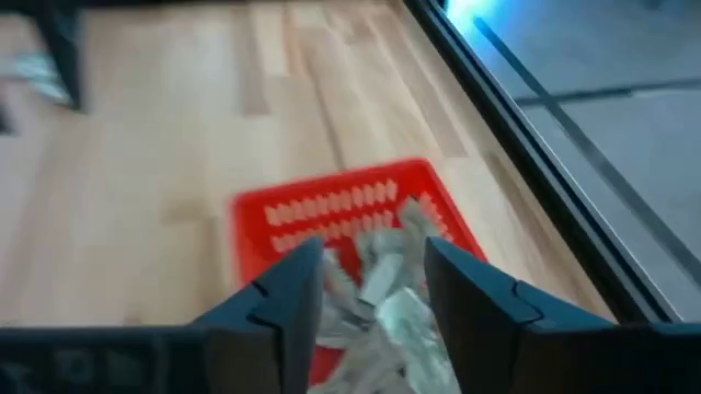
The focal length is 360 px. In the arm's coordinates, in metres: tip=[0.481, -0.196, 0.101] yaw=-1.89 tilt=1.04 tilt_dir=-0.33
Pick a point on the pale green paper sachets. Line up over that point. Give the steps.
Pale green paper sachets: pixel (377, 287)
Spot straight below the gripper: (365, 341)
Offset right in the picture ~ 0.006 m
Offset up in the picture ~ 0.026 m
Picture right, in the arm's axes = (cos(yaw), sin(yaw)) = (cos(-1.89), sin(-1.89)) = (-0.314, -0.949)
Picture up, in the arm's axes = (-sin(yaw), cos(yaw)) = (0.949, -0.314)
Move = offset right * picture right + offset up * picture up = 0.006 * (-0.314, -0.949) + 0.026 * (0.949, -0.314) = (0.023, -0.014) m
Target = tip + move = (0.481, -0.196) + (0.023, -0.014) = (0.504, -0.210) m
Distance to move = sqrt(0.023**2 + (-0.014)**2) = 0.027 m
Lined up before the move (within 0.02 m)? 0.027 >= 0.02, so no
